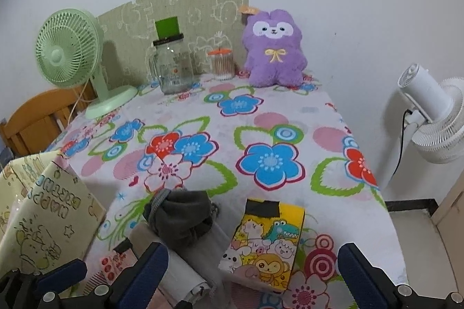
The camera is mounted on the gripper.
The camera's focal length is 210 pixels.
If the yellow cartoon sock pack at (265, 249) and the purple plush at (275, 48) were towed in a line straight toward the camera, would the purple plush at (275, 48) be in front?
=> no
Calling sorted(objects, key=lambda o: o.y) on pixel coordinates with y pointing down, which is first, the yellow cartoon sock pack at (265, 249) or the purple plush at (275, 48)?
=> the purple plush
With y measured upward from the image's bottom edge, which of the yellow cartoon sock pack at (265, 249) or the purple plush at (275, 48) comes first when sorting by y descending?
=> the purple plush
